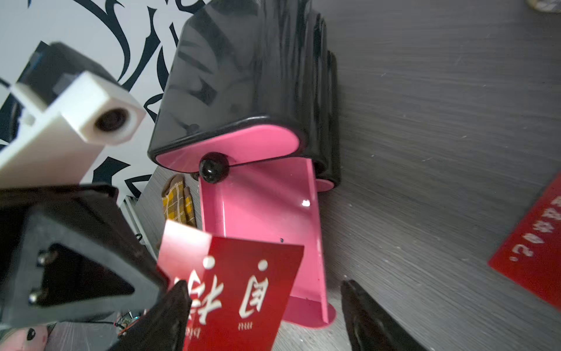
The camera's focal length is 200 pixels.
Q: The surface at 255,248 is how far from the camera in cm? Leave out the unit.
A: 12.6
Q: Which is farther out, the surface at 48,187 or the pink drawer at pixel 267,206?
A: pink drawer at pixel 267,206
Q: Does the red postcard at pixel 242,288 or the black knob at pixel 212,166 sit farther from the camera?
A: black knob
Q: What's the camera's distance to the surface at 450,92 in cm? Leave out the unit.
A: 24.2
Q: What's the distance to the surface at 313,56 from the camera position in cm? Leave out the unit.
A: 20.9
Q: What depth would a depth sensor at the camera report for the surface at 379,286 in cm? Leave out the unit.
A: 22.2
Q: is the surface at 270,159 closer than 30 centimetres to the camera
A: yes
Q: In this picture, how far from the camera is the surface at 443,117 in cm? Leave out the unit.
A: 23.8
